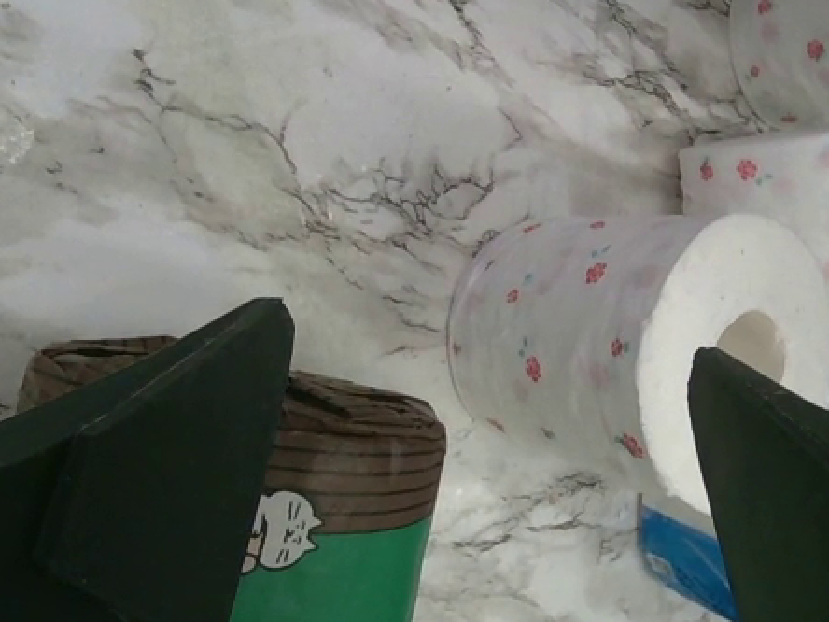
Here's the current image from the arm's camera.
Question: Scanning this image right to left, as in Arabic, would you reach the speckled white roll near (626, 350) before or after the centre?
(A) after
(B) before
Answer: B

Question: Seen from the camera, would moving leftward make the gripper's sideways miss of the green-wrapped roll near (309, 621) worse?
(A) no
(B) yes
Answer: A

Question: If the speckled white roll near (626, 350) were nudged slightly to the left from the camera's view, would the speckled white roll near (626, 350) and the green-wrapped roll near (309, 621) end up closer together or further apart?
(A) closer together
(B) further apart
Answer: A

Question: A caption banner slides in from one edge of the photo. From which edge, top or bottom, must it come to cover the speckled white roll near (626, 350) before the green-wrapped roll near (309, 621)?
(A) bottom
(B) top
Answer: B

